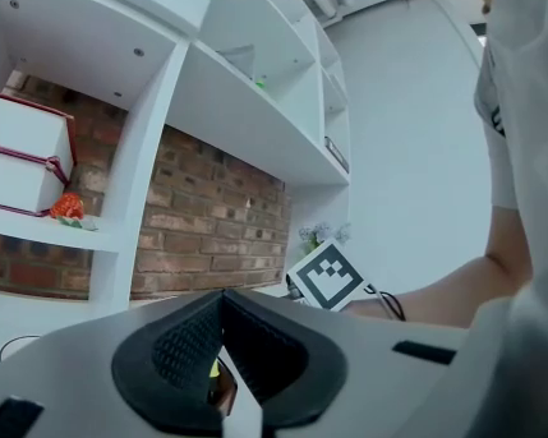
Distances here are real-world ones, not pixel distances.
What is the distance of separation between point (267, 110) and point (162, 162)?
0.309 m

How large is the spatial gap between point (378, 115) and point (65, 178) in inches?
49.47

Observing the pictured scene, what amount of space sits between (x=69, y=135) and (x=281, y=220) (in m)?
0.846

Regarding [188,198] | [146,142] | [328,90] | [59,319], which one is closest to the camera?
[146,142]

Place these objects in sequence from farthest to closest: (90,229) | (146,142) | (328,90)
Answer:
1. (328,90)
2. (146,142)
3. (90,229)

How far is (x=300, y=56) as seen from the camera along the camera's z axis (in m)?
0.502

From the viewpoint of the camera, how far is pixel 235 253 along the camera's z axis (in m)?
0.692

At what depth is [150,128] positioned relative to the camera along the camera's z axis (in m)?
0.146

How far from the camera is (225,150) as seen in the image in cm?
52.6

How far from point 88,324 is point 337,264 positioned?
209 millimetres

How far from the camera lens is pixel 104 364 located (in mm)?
38

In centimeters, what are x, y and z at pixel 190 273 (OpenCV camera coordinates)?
(-24.4, 17.3, 54.1)

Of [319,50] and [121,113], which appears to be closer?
[121,113]

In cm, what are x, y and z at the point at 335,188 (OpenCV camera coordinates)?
(24.4, -11.7, 76.9)

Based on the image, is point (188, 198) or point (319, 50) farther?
point (319, 50)

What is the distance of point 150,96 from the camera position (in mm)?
171

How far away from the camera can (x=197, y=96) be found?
0.282m

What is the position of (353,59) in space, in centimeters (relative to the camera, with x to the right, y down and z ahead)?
(58.4, -100.9, 103.8)

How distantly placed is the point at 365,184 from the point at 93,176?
103.2 centimetres

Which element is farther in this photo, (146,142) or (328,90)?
(328,90)

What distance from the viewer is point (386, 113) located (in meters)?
0.908

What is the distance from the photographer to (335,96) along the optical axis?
680 mm

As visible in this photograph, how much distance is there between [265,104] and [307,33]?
551mm
